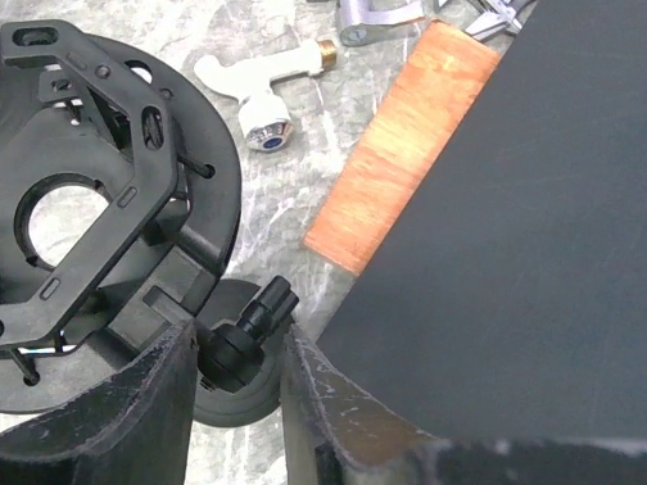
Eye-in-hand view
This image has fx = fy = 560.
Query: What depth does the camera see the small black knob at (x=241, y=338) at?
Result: approx. 15.1 centimetres
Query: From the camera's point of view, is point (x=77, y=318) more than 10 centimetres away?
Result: yes
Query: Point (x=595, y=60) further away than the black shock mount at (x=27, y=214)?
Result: yes
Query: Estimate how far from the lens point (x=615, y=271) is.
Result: approx. 28.3 centimetres
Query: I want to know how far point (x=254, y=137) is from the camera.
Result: approx. 41.6 centimetres
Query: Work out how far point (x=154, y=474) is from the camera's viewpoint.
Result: approx. 8.6 centimetres
